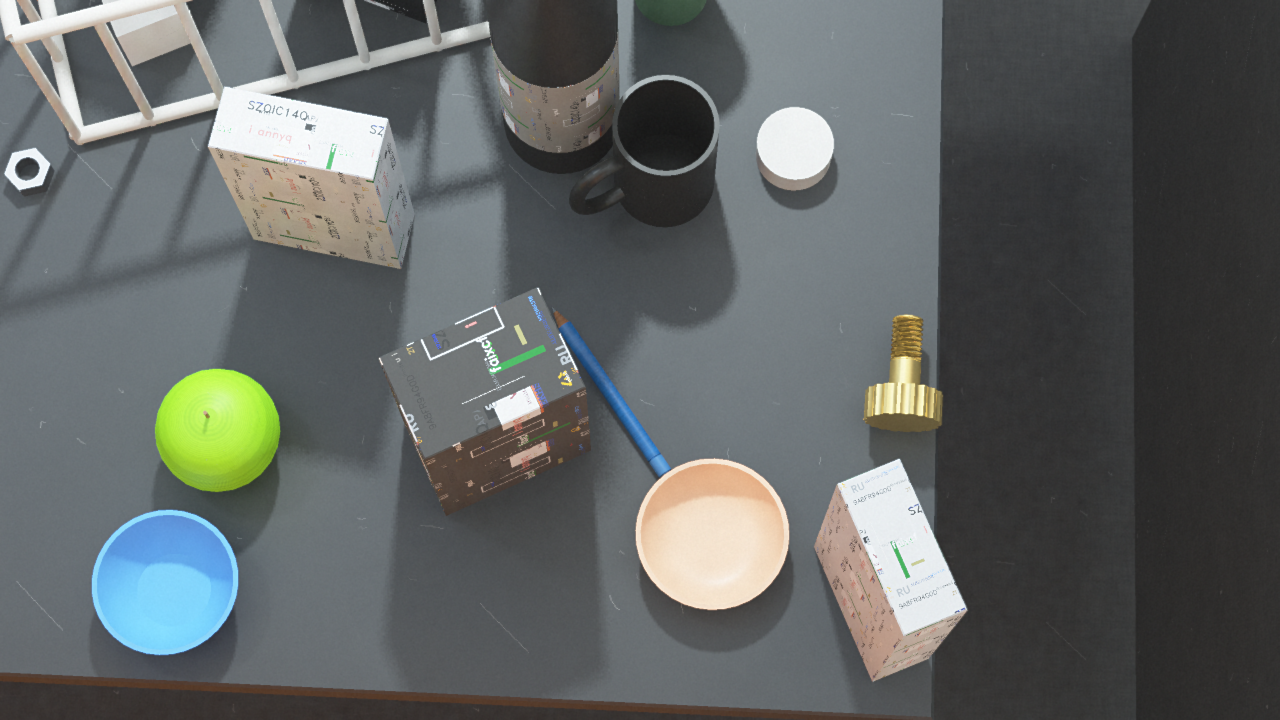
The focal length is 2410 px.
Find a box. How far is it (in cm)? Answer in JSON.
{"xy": [313, 176], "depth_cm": 139.9}
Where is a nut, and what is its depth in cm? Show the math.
Position in the image: (24, 161)
Edges: (12, 153), (46, 191)
Span in the image = √((46 - 12)² + (191 - 153)²) = 51 px
Physical span ≈ 3.4 cm
Depth = focal length · physical span / span in the image = 2410 · 3.4 / 51 = 160.7 cm
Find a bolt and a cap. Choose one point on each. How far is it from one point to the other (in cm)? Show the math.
Bolt: at (904, 386), depth ≈ 147.9 cm
Cap: at (794, 148), depth ≈ 154.6 cm
Gap in the image plane ≈ 16.5 cm
Depth gap = 154.6 - 147.9 = 6.7 cm
Total distance = √(gap in the image plane² + depth gap²) = √(16.5² + 6.7²) = 17.8 cm
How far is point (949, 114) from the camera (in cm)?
257.0
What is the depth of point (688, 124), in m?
1.538
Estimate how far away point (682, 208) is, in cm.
152.5
